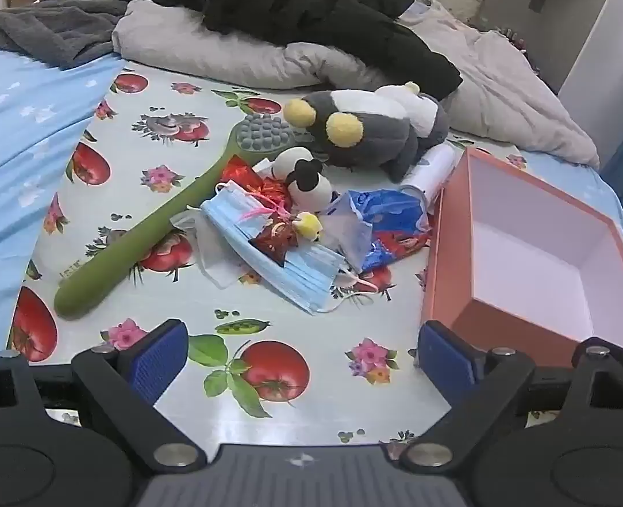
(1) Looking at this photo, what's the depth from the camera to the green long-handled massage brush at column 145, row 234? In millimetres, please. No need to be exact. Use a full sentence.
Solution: The depth of the green long-handled massage brush at column 145, row 234 is 453mm.
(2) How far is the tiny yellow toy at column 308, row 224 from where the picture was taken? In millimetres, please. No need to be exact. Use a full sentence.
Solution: Along the camera's viewing axis, the tiny yellow toy at column 308, row 224 is 515mm out.
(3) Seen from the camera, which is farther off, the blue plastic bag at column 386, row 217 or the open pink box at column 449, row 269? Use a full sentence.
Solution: Comparing the blue plastic bag at column 386, row 217 with the open pink box at column 449, row 269, the object at greater depth is the blue plastic bag.
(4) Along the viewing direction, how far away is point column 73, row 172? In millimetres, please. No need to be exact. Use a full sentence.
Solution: The camera depth at point column 73, row 172 is 471mm.
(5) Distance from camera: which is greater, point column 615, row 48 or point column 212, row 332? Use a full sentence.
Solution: Between point column 615, row 48 and point column 212, row 332, the greater distance from the camera belongs to point column 615, row 48.
